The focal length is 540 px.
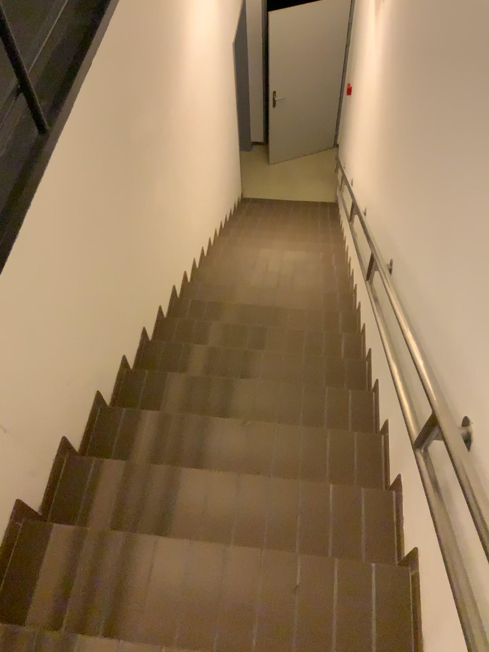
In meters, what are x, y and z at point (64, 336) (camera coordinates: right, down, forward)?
(-0.61, 0.06, 1.86)

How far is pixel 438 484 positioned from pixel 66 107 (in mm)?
1552

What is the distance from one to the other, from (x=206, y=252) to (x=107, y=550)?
10.2 feet

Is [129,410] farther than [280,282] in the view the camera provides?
No

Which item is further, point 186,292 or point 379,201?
point 186,292

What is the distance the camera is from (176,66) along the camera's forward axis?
3.14 m

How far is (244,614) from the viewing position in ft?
4.89

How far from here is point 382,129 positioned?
2.97 m

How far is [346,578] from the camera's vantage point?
5.08 ft

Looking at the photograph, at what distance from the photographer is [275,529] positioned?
1.77 metres

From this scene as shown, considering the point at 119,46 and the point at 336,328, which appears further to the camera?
the point at 336,328

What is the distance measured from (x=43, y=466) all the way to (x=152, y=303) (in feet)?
4.79

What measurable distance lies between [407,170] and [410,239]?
13.9 inches

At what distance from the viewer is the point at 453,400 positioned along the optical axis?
4.35 feet

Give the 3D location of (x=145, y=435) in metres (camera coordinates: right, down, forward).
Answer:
(-0.39, 0.47, 2.19)

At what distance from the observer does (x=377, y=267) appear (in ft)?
8.43

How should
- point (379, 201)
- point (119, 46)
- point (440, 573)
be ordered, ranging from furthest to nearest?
point (379, 201) > point (119, 46) > point (440, 573)

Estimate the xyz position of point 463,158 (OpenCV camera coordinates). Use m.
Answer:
(0.56, -0.41, 1.39)

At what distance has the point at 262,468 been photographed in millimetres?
2027

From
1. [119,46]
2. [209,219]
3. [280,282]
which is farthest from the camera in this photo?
[209,219]

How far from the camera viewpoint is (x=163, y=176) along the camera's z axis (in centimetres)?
305

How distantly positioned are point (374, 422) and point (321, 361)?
0.59 metres

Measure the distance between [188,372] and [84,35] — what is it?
150cm
